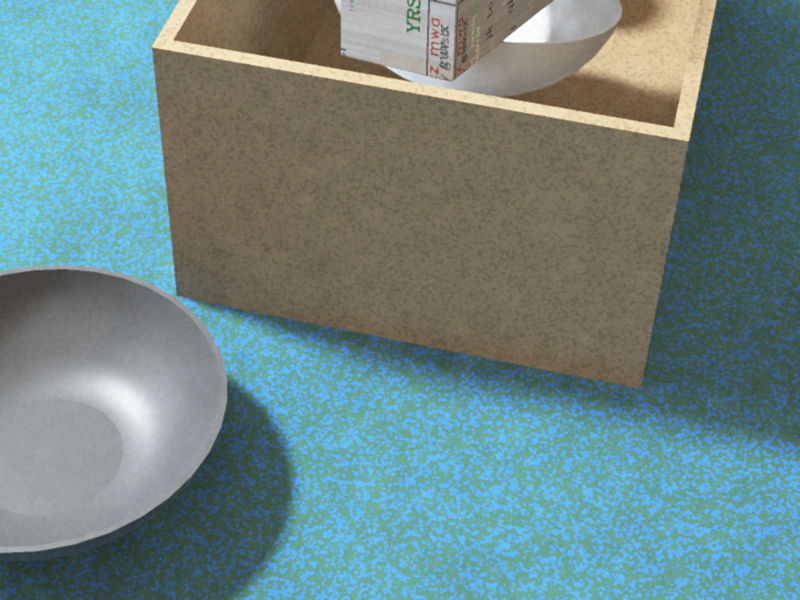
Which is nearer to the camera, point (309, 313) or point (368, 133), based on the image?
point (368, 133)

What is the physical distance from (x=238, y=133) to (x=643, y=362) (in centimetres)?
24.1

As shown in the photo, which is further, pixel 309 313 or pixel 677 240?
pixel 677 240

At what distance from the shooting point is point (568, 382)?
2.865ft

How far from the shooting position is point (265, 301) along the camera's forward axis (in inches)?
35.30

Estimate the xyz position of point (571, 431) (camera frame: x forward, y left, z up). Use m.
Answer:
(0.849, -0.089, -0.068)

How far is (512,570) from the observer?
78.6 cm

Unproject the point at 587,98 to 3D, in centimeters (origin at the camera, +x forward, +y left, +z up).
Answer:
(104.2, -11.9, 12.8)

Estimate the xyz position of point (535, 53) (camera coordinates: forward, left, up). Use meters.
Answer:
(0.876, -0.072, 0.132)

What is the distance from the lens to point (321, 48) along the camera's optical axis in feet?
3.516

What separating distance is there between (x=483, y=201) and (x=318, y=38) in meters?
0.314

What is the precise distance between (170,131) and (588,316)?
0.765 feet

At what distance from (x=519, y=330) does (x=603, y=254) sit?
0.245 ft

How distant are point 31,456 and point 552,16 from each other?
41.1cm

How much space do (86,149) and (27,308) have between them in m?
0.168

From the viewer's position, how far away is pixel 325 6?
1092mm

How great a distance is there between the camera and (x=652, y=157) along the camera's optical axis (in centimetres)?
76.3

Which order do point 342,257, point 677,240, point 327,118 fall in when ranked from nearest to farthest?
point 327,118 → point 342,257 → point 677,240

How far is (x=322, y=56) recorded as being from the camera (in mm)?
1066

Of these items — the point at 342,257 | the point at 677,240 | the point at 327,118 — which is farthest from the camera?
the point at 677,240

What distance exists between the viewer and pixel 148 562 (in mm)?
784

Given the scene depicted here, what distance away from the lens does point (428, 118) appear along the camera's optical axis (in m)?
0.780
